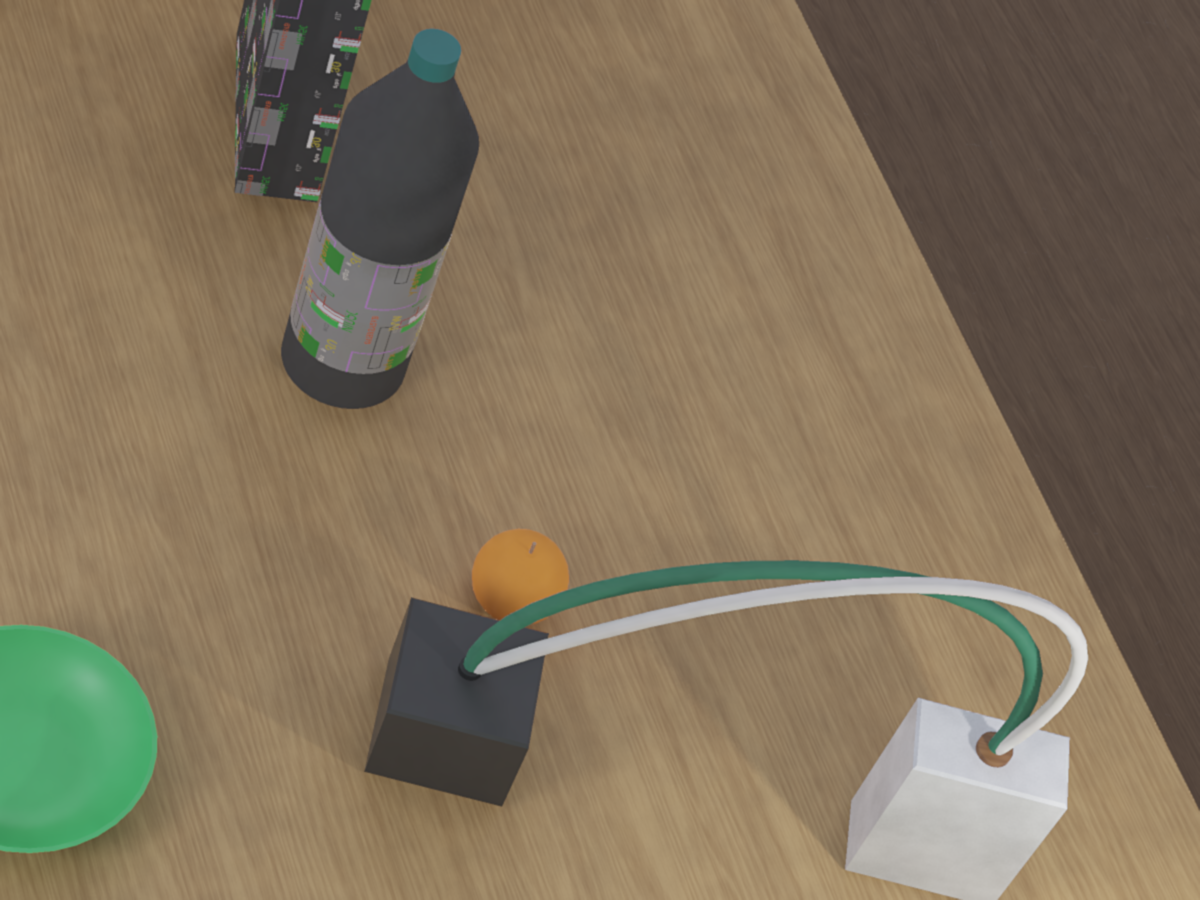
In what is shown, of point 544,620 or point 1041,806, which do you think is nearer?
point 1041,806

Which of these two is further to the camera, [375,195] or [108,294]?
[108,294]

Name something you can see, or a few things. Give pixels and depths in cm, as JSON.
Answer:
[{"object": "bottle", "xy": [382, 229], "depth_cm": 182.4}]

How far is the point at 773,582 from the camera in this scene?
1.975 meters

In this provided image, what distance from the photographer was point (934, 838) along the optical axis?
180.7cm

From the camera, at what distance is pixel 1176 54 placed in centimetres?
373.7

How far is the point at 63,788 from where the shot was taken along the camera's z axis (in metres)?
1.740

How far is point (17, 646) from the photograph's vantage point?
5.801ft

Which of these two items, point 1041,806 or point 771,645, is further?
point 771,645

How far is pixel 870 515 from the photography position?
80.02 inches

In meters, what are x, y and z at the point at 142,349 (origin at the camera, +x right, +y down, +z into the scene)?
(-0.310, -0.068, 1.956)

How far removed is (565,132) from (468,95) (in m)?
0.078

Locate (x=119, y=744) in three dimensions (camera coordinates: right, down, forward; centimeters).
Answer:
(-29.3, 17.9, 175.7)

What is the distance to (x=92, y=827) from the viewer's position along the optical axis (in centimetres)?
170.8

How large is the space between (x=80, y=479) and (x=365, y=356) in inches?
8.06

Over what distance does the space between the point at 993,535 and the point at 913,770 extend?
1.115 feet

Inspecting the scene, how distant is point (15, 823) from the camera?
1717 millimetres

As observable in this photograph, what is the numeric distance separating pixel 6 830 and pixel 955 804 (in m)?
0.574
